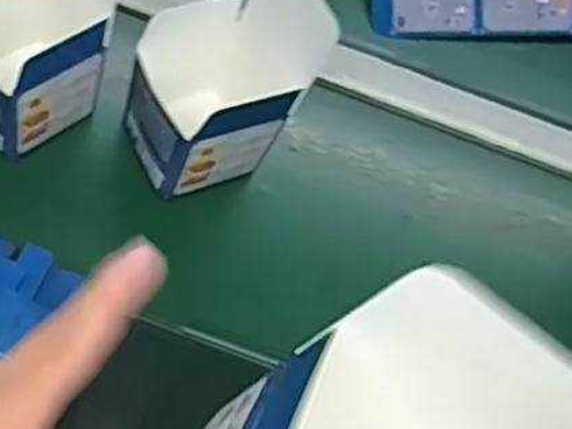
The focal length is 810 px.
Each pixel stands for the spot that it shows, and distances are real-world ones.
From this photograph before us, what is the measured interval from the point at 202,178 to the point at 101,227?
14.4 cm

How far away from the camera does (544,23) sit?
0.762m

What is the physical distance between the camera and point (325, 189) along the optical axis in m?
0.687

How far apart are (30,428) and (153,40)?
0.332 m

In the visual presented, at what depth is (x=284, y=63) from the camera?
554 millimetres

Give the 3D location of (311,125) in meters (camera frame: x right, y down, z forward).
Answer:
(0.016, -0.072, 0.678)

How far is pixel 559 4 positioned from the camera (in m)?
0.764

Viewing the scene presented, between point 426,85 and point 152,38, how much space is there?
0.881 feet

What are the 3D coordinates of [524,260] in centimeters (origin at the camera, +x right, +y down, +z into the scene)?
(18.9, 3.9, 71.3)

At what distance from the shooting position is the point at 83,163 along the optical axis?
66.7cm

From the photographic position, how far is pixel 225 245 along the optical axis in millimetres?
707

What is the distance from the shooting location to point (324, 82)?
69.6 centimetres

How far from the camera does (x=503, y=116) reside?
0.737 meters

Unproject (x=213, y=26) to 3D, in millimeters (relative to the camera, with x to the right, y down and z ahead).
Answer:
(-55, -133, 583)

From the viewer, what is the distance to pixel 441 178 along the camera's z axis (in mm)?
699
